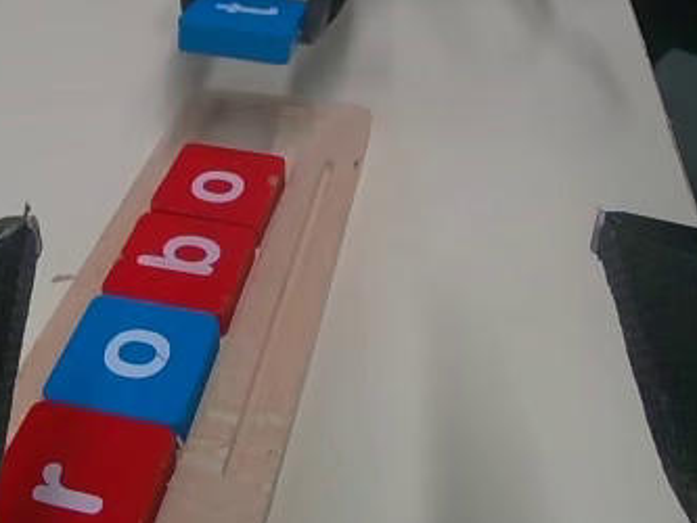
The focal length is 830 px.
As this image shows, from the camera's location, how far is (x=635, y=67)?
32.5cm

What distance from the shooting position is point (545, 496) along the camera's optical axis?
0.617 feet

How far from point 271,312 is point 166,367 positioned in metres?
0.036

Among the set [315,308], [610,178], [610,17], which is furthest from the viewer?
[610,17]

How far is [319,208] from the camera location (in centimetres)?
25.3

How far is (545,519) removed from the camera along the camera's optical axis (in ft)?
0.603

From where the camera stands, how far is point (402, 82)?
0.314 metres

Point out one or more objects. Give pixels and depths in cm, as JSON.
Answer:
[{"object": "tray", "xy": [296, 270], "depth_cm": 23.1}]

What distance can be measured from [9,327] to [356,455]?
114mm

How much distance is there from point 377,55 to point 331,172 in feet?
0.269

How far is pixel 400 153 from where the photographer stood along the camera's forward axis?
0.282 meters

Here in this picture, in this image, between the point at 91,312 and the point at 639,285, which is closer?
the point at 639,285

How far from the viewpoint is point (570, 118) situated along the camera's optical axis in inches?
11.81

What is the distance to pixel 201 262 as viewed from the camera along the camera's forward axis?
22.0 cm

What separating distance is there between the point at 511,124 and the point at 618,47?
0.076 meters

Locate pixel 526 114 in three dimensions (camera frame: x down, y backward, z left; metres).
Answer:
(-0.054, -0.300, -0.064)

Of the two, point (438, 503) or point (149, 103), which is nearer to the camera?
point (438, 503)

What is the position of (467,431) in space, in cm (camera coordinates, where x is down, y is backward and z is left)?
(3.8, -19.9, -2.7)
